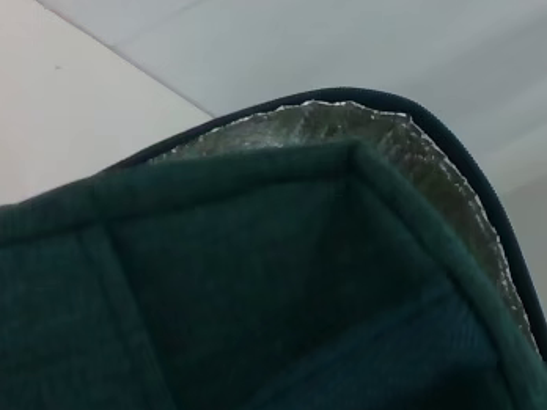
[request] How far does the camera sit from point x=120, y=36 in inches? No need to be exact.
[reply] Approximately 26 inches.
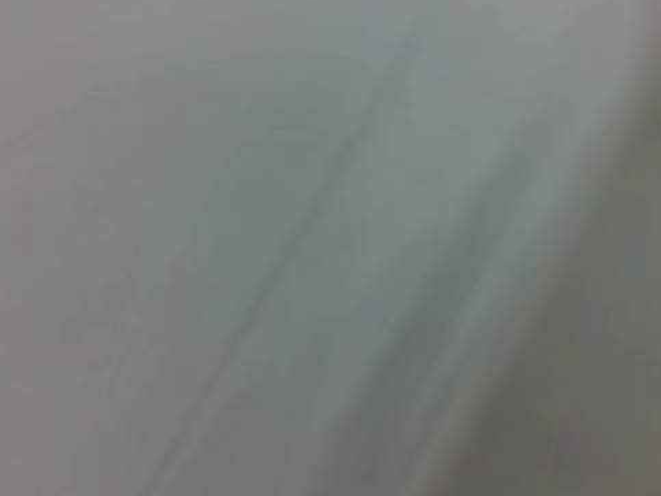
[request] How far does the camera sit from point x=464, y=410 in inches? No need to be exact.
[reply] Approximately 52 inches.
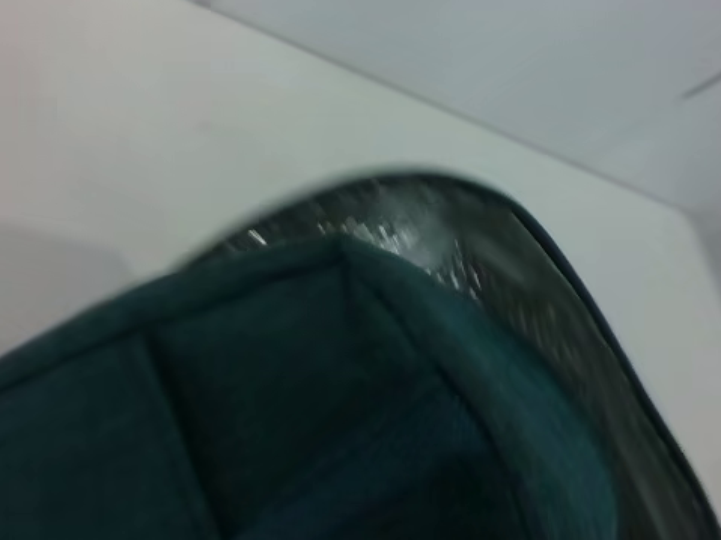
[request] How far does the camera sit from point x=658, y=223 in inches? No need to be exact.
[reply] Approximately 34 inches.
